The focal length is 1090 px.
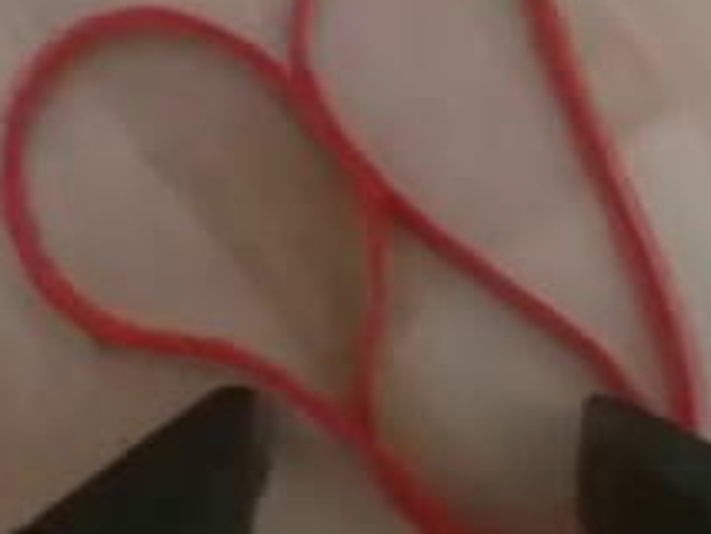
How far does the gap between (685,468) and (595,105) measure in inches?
1.59

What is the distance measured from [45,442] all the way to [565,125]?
6.1 centimetres

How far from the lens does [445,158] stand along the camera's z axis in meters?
0.109

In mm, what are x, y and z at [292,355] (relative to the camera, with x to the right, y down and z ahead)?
(-6, 9, 109)

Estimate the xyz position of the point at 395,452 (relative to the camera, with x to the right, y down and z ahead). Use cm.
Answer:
(0.4, 1.9, 11.0)

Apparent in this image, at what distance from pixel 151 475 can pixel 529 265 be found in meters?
0.046

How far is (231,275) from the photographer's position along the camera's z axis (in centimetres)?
10.8

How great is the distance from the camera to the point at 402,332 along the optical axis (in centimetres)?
11.0

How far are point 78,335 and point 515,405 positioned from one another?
0.044 meters

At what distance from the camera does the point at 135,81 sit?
10.7 centimetres

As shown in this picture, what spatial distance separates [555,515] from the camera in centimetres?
11.2

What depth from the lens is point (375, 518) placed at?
110 millimetres

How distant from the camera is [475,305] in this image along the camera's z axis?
11.0cm

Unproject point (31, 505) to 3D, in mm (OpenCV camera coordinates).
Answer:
(-32, 24, 107)

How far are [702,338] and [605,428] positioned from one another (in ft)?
0.065

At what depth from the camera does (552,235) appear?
11.0cm

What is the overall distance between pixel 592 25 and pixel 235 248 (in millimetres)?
43

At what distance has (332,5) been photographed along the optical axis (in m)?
0.108
